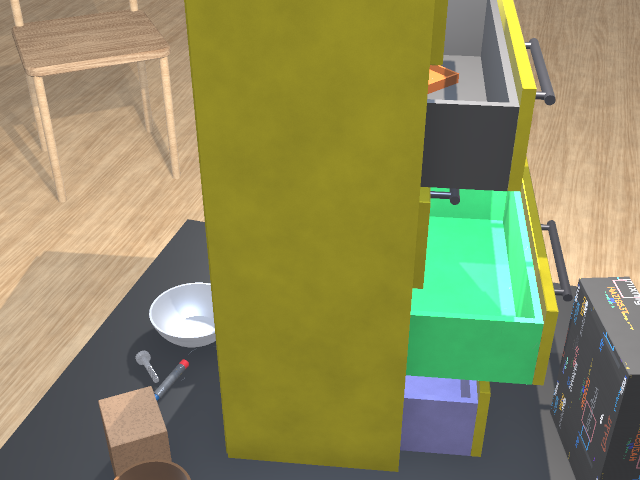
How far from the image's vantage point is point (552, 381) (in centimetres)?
110.6

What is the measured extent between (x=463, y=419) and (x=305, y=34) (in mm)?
490

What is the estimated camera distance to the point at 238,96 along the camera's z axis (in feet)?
2.397

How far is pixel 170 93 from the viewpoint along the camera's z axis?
2.642 meters

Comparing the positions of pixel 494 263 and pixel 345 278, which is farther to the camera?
pixel 494 263

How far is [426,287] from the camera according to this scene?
3.448 feet

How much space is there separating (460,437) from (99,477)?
42.5 centimetres

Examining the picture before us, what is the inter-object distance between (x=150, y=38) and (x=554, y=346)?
187.2cm

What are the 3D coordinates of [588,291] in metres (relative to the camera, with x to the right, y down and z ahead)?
(0.297, 0.057, 0.919)

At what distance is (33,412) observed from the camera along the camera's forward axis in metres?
1.060

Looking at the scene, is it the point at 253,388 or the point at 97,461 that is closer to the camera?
the point at 253,388

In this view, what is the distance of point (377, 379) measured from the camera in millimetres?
901

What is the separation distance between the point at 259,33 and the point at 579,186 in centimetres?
226.5

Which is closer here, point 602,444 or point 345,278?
point 345,278

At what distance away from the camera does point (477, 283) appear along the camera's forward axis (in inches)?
41.65

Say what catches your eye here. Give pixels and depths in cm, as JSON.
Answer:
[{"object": "bowl", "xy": [185, 315], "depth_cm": 121.0}, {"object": "bolt", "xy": [144, 361], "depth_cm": 112.0}]

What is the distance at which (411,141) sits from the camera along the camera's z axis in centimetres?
73.7

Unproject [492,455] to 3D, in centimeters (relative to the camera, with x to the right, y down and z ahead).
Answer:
(20.8, 26.0, 100.1)
